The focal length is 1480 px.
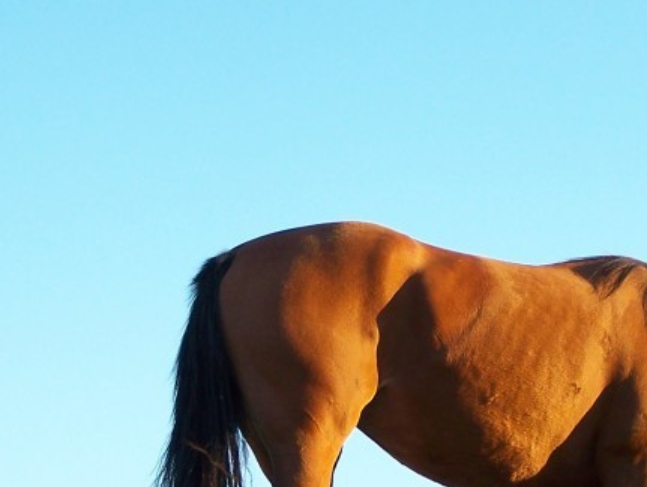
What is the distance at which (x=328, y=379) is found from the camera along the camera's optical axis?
7596 millimetres

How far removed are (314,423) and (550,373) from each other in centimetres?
158

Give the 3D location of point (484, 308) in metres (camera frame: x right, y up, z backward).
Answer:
(0.89, -0.36, -8.18)

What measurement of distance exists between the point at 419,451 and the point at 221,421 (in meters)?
1.26

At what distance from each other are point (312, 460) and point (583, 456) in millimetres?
1979

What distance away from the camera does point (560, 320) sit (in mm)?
8451

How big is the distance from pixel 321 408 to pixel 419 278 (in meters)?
1.00

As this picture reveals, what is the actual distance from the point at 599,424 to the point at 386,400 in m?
1.39

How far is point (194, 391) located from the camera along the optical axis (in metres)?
7.80

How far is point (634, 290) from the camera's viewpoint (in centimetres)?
891

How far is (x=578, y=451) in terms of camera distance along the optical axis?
28.2 feet

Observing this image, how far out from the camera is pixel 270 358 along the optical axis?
7.67 metres

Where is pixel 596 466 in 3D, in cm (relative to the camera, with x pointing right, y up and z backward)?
(162, -132, -868)

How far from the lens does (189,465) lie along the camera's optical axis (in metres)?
7.66

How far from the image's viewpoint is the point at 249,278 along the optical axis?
791cm

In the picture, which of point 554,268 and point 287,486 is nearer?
point 287,486

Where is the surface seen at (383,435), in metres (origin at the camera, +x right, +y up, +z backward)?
(0.34, -1.08, -8.25)

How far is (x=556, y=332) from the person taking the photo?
8.39m

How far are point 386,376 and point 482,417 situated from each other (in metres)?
0.61
